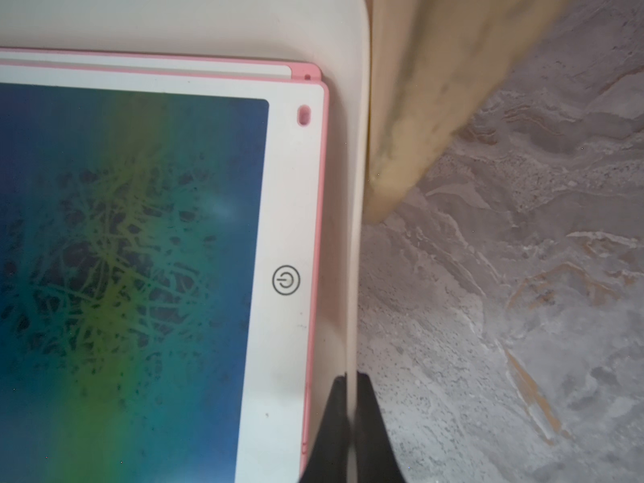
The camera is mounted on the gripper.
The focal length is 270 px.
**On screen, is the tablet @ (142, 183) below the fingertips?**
No.

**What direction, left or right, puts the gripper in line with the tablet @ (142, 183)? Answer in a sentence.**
Relative to the end effector, the tablet @ (142, 183) falls on the left.

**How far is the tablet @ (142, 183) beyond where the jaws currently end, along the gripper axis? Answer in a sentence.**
Counting only the direction the gripper points, the tablet @ (142, 183) is ahead of the jaw tips by 5.3 centimetres.

